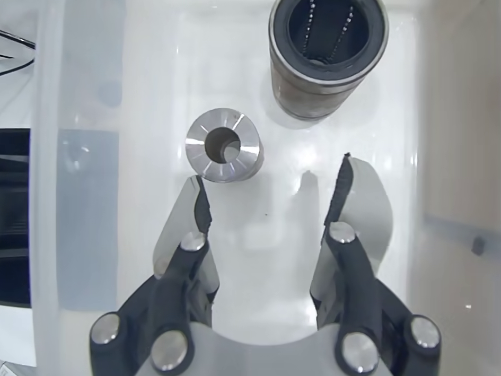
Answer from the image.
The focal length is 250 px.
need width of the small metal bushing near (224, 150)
approx. 3.7 centimeters
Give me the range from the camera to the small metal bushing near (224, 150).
approx. 14.1 centimeters
